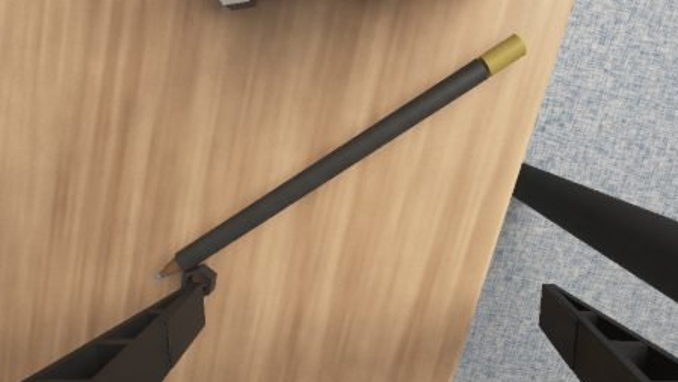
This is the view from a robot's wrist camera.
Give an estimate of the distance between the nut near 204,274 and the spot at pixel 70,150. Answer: About 0.059 m.
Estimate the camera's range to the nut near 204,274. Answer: About 0.136 m.
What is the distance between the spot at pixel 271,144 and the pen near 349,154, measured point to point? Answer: roughly 0.027 m
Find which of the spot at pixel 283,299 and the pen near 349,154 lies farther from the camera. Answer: The spot at pixel 283,299, I'd say.
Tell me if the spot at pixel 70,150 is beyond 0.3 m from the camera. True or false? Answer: false
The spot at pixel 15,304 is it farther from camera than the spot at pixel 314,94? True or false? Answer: true
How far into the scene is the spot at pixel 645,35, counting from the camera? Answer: Somewhere near 0.907 m.
